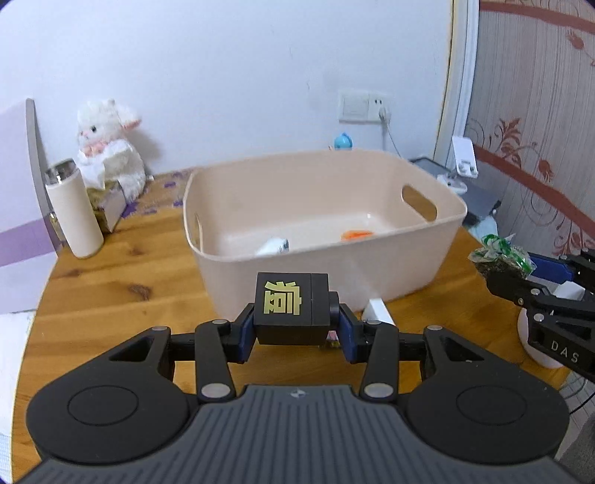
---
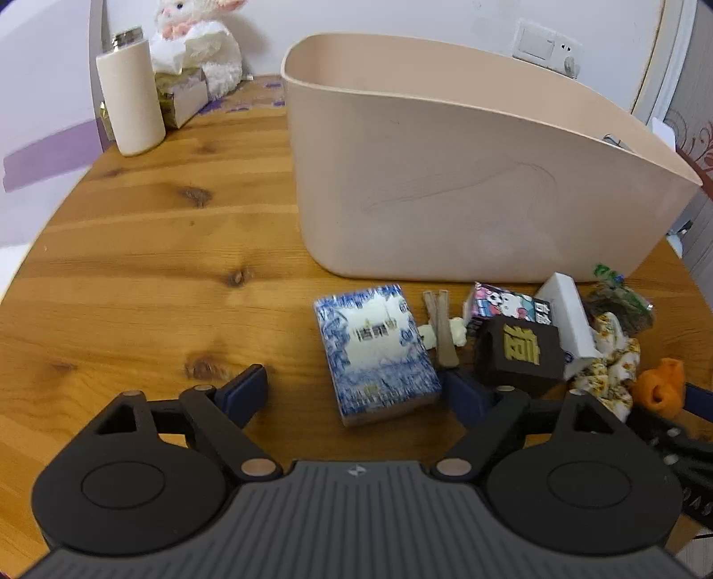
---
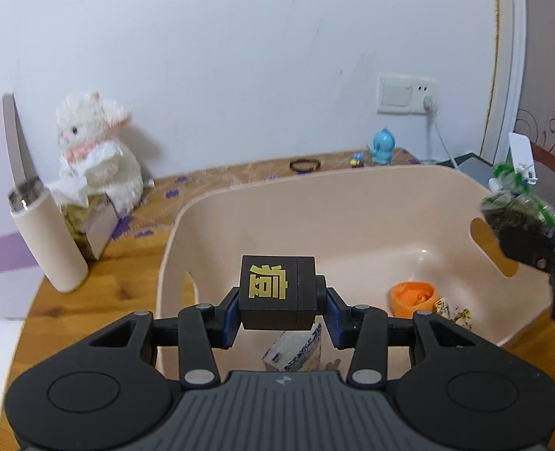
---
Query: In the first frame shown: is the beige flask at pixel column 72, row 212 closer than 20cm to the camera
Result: No
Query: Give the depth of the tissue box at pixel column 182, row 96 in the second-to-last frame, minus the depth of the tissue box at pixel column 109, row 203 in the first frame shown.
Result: -8.3cm
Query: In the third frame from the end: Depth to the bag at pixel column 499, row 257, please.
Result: 16.9cm
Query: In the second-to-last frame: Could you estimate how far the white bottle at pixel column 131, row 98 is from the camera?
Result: 26.1cm
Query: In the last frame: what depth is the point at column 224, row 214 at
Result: 27.2cm
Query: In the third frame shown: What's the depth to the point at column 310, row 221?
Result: 29.9cm
